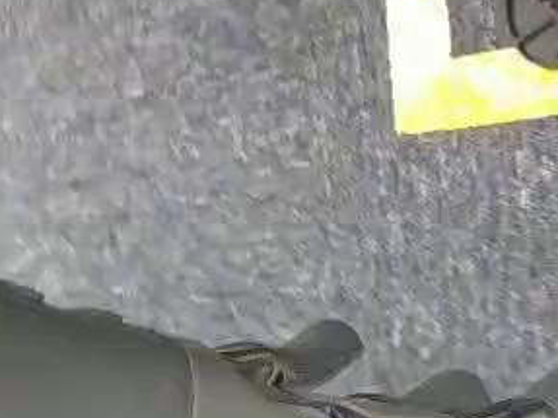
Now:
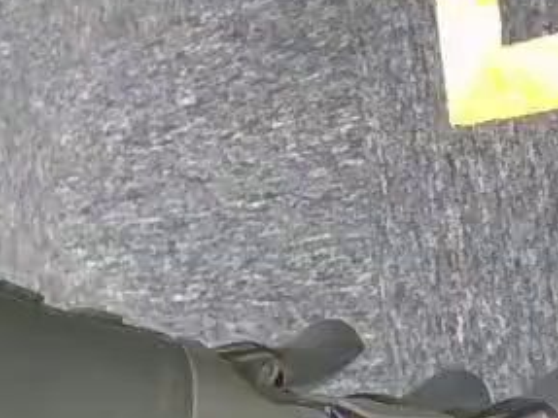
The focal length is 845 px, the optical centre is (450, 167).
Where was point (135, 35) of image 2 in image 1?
[84, 25]
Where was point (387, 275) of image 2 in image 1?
[328, 277]
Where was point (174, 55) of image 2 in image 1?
[123, 47]
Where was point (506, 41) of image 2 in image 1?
[454, 54]
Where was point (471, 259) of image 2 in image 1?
[410, 265]
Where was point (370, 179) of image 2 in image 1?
[315, 182]
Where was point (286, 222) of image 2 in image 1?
[230, 219]
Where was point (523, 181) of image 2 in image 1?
[464, 192]
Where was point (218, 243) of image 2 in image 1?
[160, 238]
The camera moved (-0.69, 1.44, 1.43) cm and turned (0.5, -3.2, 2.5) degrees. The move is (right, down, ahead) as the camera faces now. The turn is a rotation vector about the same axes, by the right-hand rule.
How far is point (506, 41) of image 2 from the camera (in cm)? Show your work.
In image 1: (454, 54)
Lens distortion: small
Without the rotation = (454, 54) rotated by (-0.5, 3.2, -2.5) degrees = (496, 60)
Shift in y = 60 − 41 = 19 px
Pixels from centre = 60 − 167 = -107 px
Depth = (focal length × move down − pixels from centre × move ahead) ÷ shift = (845 × 1.44 − (-107) × 1.43) ÷ 19 = (1216.8 − (-153.01)) ÷ 19 = 1369.81 ÷ 19 = 72.1 cm
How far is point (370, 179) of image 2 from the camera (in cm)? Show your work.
In image 1: (315, 182)
Lens distortion: small
Without the rotation = (315, 182) rotated by (-0.5, 3.2, -2.5) degrees = (364, 194)
Shift in y = 194 − 179 = 15 px
Pixels from centre = 194 − 167 = 27 px
Depth = (focal length × move down − pixels from centre × move ahead) ÷ shift = (845 × 1.44 − 27 × 1.43) ÷ 15 = (1216.8 − 38.61) ÷ 15 = 1178.19 ÷ 15 = 78.5 cm
